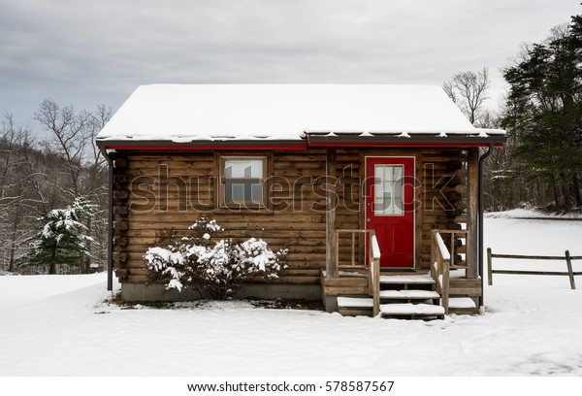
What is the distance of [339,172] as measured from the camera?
32.8 ft

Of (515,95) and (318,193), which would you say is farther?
(515,95)

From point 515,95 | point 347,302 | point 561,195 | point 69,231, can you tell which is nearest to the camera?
point 347,302

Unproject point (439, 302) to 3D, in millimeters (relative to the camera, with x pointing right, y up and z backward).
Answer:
(2853, -1998, -8719)

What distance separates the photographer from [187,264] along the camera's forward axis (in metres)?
9.30

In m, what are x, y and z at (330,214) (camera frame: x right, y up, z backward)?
(0.77, -0.31, -8.94)

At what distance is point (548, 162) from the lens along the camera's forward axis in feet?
81.7

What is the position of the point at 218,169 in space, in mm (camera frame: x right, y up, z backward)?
(-1578, 625, -9938)

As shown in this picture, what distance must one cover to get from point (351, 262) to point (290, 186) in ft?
6.92

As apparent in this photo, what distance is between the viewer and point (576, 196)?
27.0 metres

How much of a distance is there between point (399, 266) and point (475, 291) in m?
1.70

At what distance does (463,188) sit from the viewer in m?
9.23

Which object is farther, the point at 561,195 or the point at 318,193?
the point at 561,195

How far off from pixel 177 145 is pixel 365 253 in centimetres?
451

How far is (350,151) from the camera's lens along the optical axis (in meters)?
10.0

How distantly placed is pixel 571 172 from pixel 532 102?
5528 millimetres

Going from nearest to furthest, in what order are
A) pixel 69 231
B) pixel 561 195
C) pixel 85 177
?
pixel 69 231, pixel 561 195, pixel 85 177

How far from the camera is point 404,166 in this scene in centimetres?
1005

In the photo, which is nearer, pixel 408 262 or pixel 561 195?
pixel 408 262

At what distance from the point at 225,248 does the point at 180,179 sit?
1.96m

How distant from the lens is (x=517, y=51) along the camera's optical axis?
1407 inches

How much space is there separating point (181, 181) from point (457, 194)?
19.7 feet

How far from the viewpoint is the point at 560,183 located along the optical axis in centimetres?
2806
